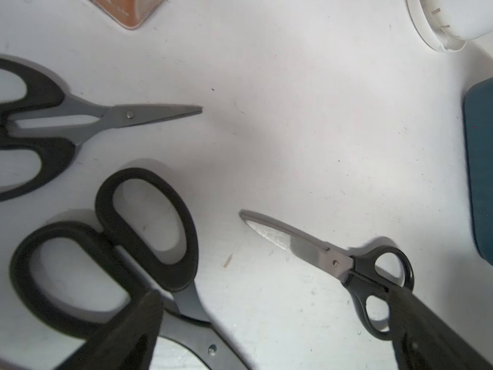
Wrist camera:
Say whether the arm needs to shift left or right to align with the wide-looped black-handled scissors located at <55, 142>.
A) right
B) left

B)

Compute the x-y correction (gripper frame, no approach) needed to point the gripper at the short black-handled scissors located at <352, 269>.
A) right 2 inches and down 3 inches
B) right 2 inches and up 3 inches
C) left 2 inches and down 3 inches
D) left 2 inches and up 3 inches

A)

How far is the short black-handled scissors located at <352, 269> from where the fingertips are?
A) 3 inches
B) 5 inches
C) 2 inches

B)

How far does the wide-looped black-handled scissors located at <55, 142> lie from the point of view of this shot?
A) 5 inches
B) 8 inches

A)

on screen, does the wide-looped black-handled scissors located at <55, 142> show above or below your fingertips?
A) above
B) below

A)

